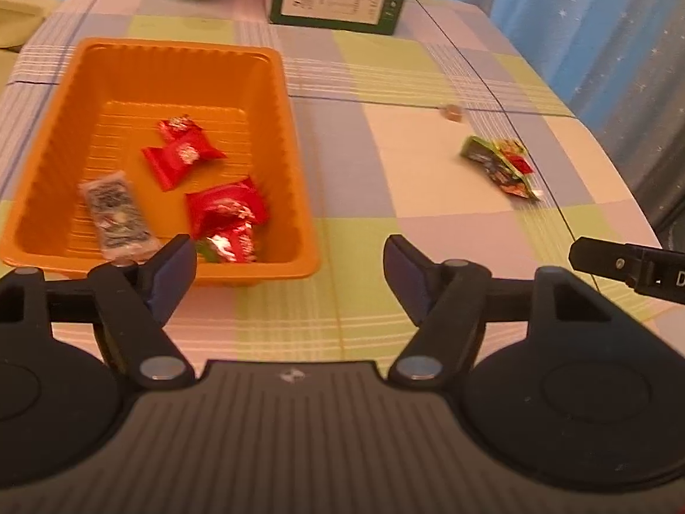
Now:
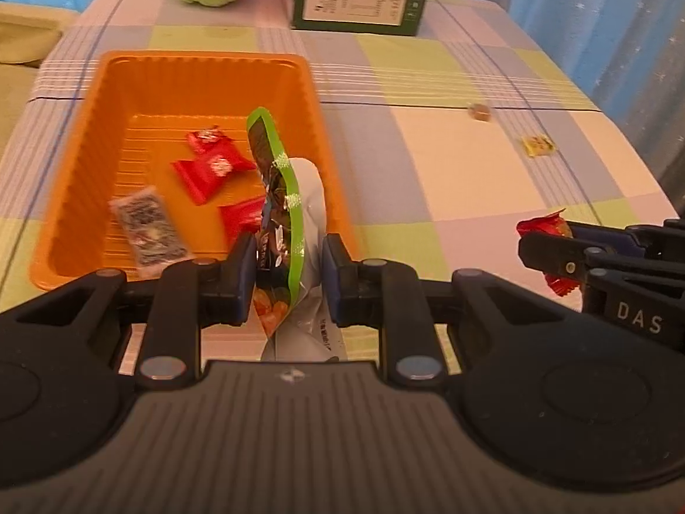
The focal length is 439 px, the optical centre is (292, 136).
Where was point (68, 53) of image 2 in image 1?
[48, 38]
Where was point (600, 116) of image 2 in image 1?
[575, 122]
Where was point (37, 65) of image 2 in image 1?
[18, 49]
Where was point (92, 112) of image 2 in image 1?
[66, 97]
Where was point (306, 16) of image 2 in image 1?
[284, 11]
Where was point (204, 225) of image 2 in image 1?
[169, 210]
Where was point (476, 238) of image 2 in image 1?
[439, 236]
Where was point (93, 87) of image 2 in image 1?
[68, 73]
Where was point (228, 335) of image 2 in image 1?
[187, 319]
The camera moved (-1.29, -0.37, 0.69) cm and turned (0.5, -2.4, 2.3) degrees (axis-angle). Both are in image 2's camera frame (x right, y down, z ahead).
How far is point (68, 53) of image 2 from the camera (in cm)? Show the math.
In image 1: (48, 38)
Lens distortion: too large to triangulate
Depth by eye ≈ 52.9 cm
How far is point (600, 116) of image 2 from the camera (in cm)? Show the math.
In image 1: (575, 122)
Lens distortion: too large to triangulate
Depth by eye ≈ 57.2 cm
